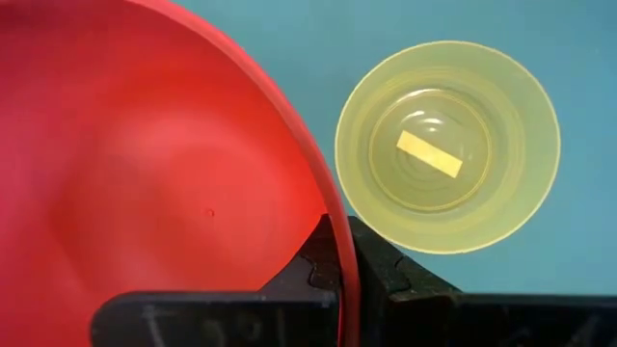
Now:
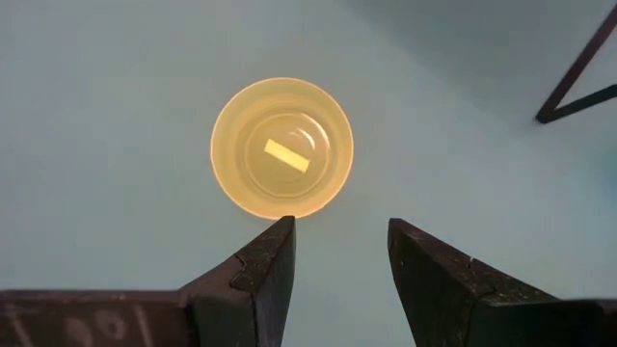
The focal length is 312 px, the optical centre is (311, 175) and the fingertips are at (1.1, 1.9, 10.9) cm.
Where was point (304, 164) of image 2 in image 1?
[454, 166]
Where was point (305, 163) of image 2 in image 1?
[455, 165]
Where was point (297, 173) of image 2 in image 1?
[443, 179]
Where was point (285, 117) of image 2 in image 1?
[424, 99]
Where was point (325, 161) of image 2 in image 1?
[485, 162]
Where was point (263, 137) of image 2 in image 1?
[394, 128]
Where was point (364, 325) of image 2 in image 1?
out of view
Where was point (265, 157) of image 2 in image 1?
[397, 155]
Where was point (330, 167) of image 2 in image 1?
[494, 170]
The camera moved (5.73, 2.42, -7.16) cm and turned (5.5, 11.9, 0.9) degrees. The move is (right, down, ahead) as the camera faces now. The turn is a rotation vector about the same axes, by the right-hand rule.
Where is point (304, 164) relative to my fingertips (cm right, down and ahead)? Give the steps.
Same point in image 1: (454, 166)
Lens distortion: small
Without the rotation = (454, 166) rotated by (-5.5, -11.9, -0.9) degrees = (382, 194)
Parallax in x = 382 − 304 = 78 px
Pixels from centre = 382 − 311 = 71 px
Depth = (focal length × move right − pixels from centre × move ahead) ÷ parallax = (312 × 5.73 − 71 × (-7.16)) ÷ 78 = (1787.76 − (-508.36)) ÷ 78 = 2296.12 ÷ 78 = 29.4 cm
Right of the camera = (x − centre x) × depth ÷ focal length = (304 − 311) × 29.4 ÷ 312 = -0.7 cm
Down from the camera = (y − centre y) × depth ÷ focal length = (164 − 175) × 29.4 ÷ 312 = -1.0 cm
From the fingertips = (right, down, depth) − fingertips = (-0.7, -1.0, 29.4) − (1.1, 1.9, 10.9) = (-1.8, -2.9, 18.5) cm
Would closing now pinch that exact spot? no
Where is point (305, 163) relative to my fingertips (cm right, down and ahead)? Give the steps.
Same point in image 1: (455, 165)
Lens distortion: small
Without the rotation = (455, 165) rotated by (-5.5, -11.9, -0.9) degrees = (382, 193)
Parallax in x = 382 − 305 = 77 px
Pixels from centre = 382 − 311 = 71 px
Depth = (focal length × move right − pixels from centre × move ahead) ÷ parallax = (312 × 5.73 − 71 × (-7.16)) ÷ 77 = (1787.76 − (-508.36)) ÷ 77 = 2296.12 ÷ 77 = 29.8 cm
Right of the camera = (x − centre x) × depth ÷ focal length = (305 − 311) × 29.8 ÷ 312 = -0.6 cm
Down from the camera = (y − centre y) × depth ÷ focal length = (163 − 175) × 29.8 ÷ 312 = -1.1 cm
From the fingertips = (right, down, depth) − fingertips = (-0.6, -1.1, 29.8) − (1.1, 1.9, 10.9) = (-1.7, -3.0, 18.9) cm
Would closing now pinch that exact spot? no
